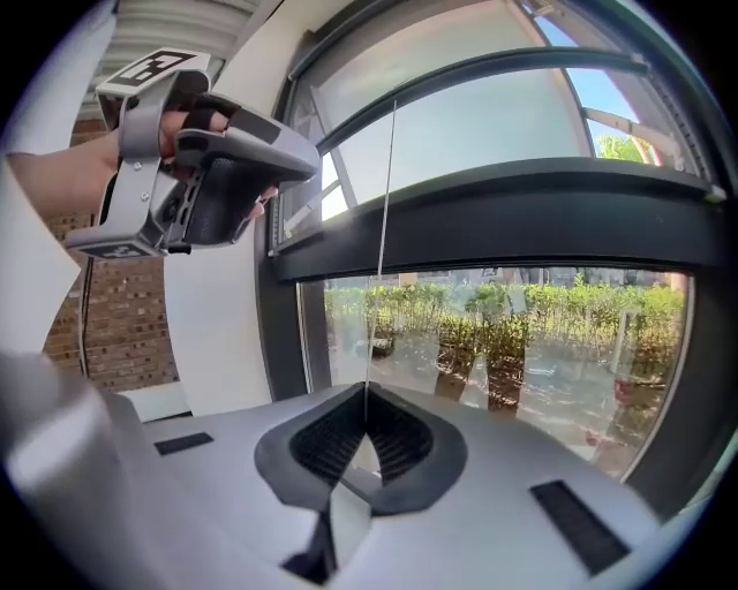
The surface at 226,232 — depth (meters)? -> 0.111
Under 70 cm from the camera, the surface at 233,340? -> Yes
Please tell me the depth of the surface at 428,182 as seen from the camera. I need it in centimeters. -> 17.1
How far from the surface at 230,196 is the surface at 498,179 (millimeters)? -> 233
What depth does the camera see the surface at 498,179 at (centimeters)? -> 12.6
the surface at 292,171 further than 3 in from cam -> Yes
